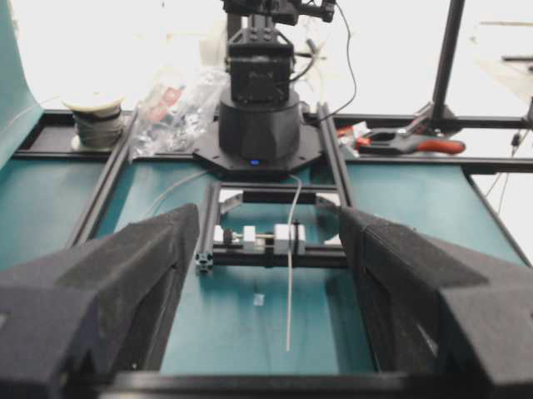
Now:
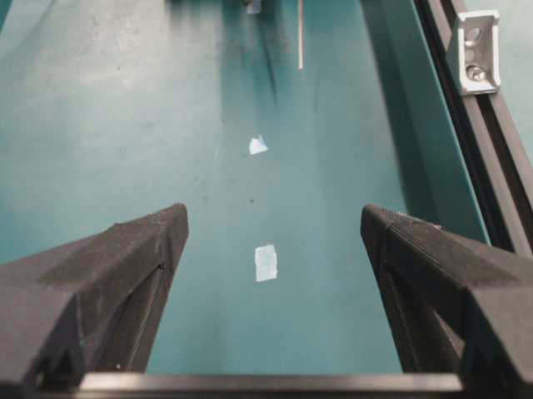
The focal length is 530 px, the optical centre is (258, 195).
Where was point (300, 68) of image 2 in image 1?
[286, 348]
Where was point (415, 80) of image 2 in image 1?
[360, 363]
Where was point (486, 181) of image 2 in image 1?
out of view
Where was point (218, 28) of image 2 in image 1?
[234, 313]
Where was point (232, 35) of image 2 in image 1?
[243, 319]
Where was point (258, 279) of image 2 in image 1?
out of view
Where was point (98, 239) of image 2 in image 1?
on the gripper
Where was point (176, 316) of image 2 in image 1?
out of view
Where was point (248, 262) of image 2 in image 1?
out of view
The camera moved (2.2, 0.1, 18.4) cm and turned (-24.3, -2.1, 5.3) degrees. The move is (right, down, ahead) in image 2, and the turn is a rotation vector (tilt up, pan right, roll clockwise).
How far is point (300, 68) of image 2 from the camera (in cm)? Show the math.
Match in image 1: (286, 348)
Lens distortion: small
Corrected for the turn = (286, 348) rotated by (24.3, 2.1, -5.3) degrees = (308, 115)
Parallax in y = 115 − 68 = 47 px
Pixels from centre = 115 − 195 = -80 px
Depth = (focal length × move down − pixels from centre × move ahead) ÷ parallax = (530 × 0.1 − (-80) × 18.4) ÷ 47 = (53 − (-1472)) ÷ 47 = 1525 ÷ 47 = 32.4 cm
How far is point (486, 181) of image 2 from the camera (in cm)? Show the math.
Match in image 1: out of view, so can't triangulate
Depth by eye ≈ 22.7 cm
